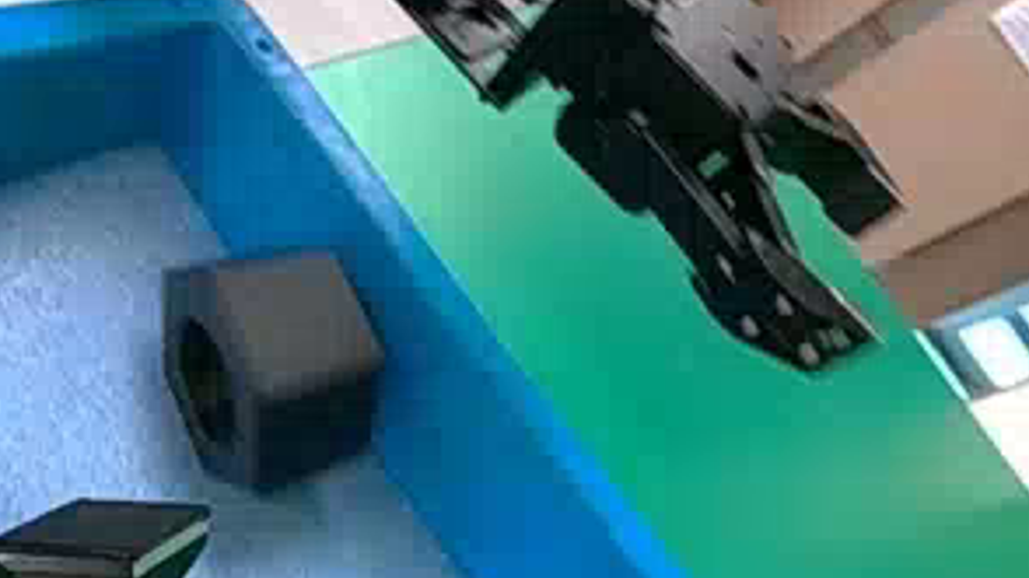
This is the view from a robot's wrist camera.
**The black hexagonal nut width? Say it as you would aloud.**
nine centimetres

